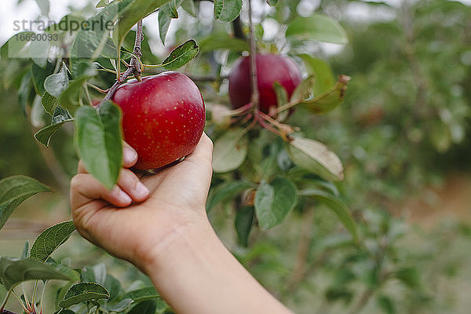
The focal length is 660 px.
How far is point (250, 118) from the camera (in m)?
0.69
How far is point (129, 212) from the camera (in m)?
0.50
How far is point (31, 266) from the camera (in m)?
0.45
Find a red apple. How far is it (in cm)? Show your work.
Location: (161, 118)
Edges: (161, 166), (162, 73)
Apparent span = sqrt((162 - 161)**2 + (166 - 73)**2) = 93 px
True span ~ 7.2 cm
Depth = focal length * true span / apparent span = 660 * 7.2 / 93 = 51.1 cm
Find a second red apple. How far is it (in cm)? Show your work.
Location: (264, 79)
Edges: (229, 89), (298, 68)
Apparent span = sqrt((298 - 229)**2 + (89 - 68)**2) = 72 px
True span ~ 7.7 cm
Depth = focal length * true span / apparent span = 660 * 7.7 / 72 = 70.6 cm
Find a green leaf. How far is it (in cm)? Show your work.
Location: (100, 141)
Edges: (96, 110), (107, 188)
Apparent span = sqrt((107 - 96)**2 + (188 - 110)**2) = 79 px
True span ~ 5.1 cm
Depth = focal length * true span / apparent span = 660 * 5.1 / 79 = 42.6 cm
